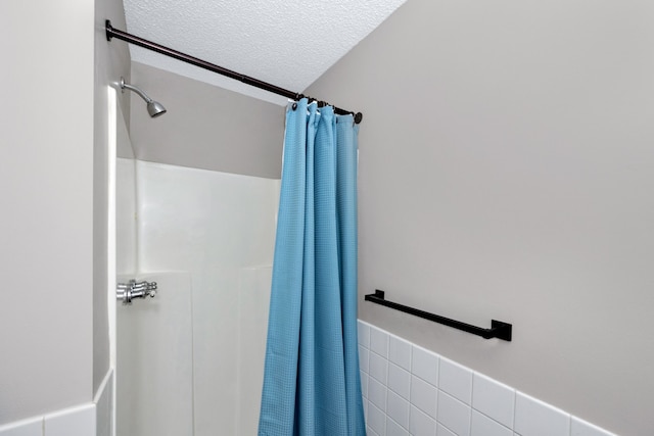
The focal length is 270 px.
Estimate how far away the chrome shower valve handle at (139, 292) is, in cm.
107.0
